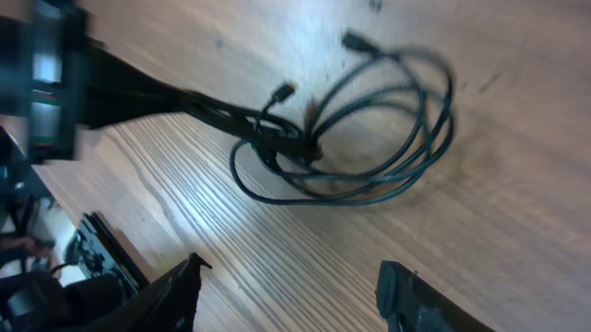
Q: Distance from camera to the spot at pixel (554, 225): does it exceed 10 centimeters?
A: yes
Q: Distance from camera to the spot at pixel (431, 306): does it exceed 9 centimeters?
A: no
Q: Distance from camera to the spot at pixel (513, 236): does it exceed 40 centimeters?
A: no
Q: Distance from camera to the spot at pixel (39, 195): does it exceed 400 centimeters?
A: no
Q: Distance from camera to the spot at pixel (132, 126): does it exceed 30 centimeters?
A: yes
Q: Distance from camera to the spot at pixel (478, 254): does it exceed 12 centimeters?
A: yes
